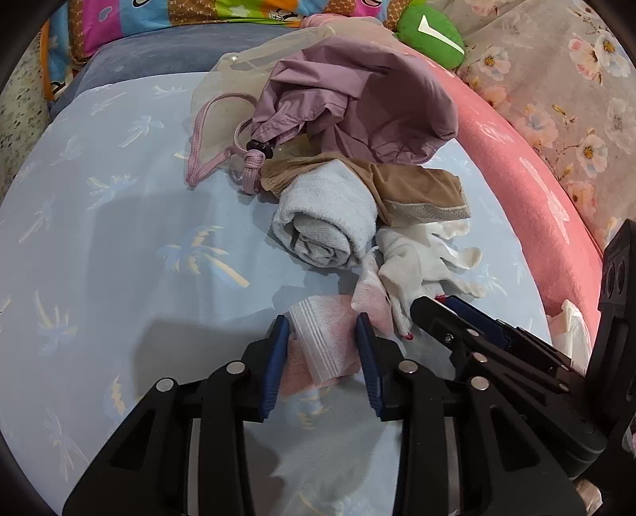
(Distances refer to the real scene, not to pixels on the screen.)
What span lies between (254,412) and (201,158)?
143 mm

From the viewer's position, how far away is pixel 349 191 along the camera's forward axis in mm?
125

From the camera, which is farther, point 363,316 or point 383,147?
point 383,147

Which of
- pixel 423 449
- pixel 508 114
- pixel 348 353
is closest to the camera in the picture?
pixel 423 449

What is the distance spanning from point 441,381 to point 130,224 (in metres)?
0.181

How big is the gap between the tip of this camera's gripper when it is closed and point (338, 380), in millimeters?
33

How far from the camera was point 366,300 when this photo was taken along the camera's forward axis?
0.120m

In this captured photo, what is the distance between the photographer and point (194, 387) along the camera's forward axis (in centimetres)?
6.9

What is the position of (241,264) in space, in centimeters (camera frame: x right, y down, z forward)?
(-4.6, 0.3, 13.3)

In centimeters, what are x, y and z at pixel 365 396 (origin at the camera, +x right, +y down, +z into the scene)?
(2.4, 7.7, 12.0)

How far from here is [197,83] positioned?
208 mm

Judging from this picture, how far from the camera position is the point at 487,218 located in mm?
259

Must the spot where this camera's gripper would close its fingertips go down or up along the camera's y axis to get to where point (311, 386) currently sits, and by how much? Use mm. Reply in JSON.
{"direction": "down", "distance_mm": 29}

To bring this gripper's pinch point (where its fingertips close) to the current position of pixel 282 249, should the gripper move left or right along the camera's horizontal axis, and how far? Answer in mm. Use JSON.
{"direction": "left", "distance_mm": 24}

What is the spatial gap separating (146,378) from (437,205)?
18.8cm

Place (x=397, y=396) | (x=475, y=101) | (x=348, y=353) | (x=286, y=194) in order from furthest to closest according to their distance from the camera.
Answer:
(x=475, y=101), (x=286, y=194), (x=348, y=353), (x=397, y=396)

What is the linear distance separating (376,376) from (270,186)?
0.124 metres

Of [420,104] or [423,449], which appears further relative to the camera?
[420,104]

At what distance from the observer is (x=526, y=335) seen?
0.393ft

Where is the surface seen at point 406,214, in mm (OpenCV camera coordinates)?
(55, -30, 154)

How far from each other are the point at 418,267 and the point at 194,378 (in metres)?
0.143

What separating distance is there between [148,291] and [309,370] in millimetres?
94

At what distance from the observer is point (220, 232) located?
13.7cm

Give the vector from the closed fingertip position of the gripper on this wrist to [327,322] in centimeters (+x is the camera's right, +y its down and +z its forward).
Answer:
(0.2, -0.6, -2.3)

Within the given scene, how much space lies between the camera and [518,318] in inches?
7.83

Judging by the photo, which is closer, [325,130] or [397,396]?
[397,396]

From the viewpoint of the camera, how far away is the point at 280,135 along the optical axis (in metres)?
0.126
